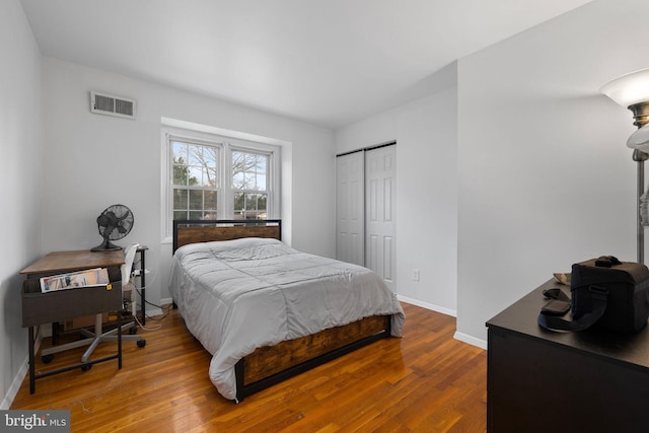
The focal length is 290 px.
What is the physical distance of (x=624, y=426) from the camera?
0.72m

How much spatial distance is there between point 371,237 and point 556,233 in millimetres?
2488

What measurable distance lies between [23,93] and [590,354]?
3395 mm

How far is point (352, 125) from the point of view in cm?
467

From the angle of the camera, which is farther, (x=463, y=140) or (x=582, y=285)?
(x=463, y=140)

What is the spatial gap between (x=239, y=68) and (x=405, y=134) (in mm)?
2131

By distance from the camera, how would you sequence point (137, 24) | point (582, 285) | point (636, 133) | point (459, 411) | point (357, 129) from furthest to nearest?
point (357, 129), point (137, 24), point (459, 411), point (636, 133), point (582, 285)

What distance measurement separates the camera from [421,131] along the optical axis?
142 inches

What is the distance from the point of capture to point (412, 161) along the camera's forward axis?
372 centimetres

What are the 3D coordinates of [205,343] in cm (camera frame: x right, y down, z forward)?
(-89, 94, 219)

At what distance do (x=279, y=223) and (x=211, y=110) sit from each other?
1.83 meters

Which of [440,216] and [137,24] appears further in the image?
[440,216]

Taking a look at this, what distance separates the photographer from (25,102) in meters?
2.16

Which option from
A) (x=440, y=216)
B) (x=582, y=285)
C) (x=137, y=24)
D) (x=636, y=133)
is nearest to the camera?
(x=582, y=285)

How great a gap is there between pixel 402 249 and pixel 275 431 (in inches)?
108

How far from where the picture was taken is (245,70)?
2924 mm

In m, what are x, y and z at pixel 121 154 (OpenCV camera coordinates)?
(-2.15, -0.65, 3.10)

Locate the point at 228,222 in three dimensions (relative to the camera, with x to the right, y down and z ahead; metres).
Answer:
(-1.31, 0.08, 4.01)

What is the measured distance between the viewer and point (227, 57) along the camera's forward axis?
2674mm

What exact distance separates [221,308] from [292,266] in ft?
3.10

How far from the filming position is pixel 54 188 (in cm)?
277

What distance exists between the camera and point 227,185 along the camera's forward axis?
166 inches

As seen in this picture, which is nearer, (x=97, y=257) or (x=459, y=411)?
(x=459, y=411)
